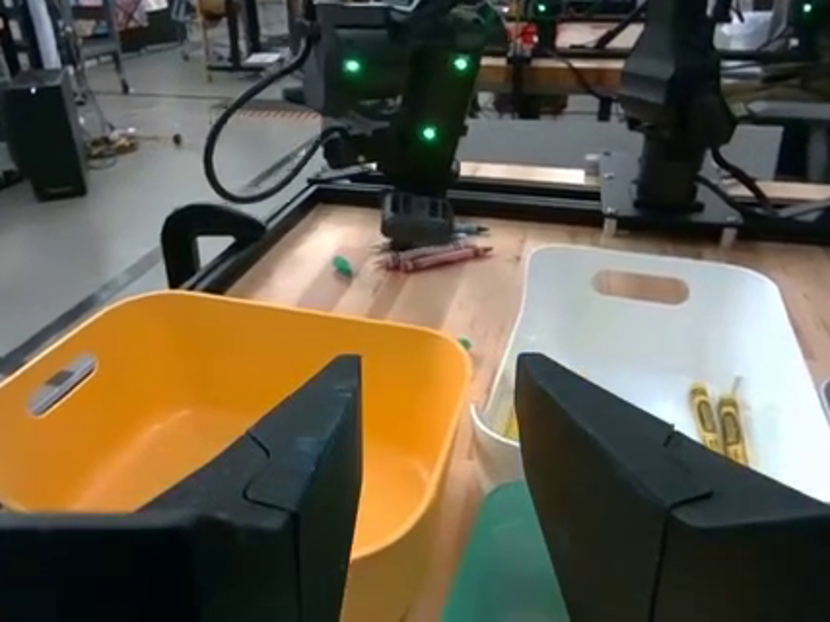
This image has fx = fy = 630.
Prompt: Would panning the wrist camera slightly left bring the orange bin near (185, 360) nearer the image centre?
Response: yes

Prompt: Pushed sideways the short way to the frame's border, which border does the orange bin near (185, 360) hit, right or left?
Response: left

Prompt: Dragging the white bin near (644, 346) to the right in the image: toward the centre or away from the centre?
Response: away from the centre

